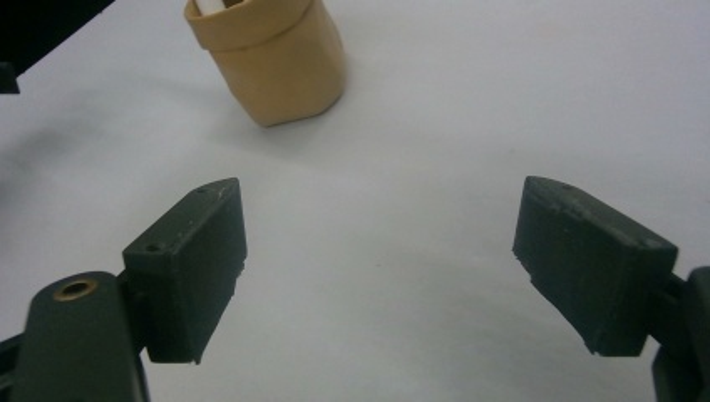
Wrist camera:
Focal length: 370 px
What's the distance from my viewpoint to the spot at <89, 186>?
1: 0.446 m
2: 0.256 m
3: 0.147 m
2
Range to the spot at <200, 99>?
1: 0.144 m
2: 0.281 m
2
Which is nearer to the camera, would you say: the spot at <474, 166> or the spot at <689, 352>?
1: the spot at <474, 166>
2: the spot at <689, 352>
2
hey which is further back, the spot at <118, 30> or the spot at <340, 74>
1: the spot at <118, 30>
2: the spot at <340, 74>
1
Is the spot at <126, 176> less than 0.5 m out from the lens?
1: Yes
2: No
1
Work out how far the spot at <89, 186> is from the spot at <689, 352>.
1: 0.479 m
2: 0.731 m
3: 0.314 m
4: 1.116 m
3
